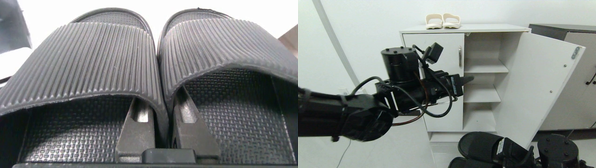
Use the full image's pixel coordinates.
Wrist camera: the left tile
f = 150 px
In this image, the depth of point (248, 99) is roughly 13 centimeters.
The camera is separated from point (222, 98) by 13 centimeters.
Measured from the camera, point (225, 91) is 13 centimeters away.
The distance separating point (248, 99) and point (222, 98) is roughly 2 centimeters.
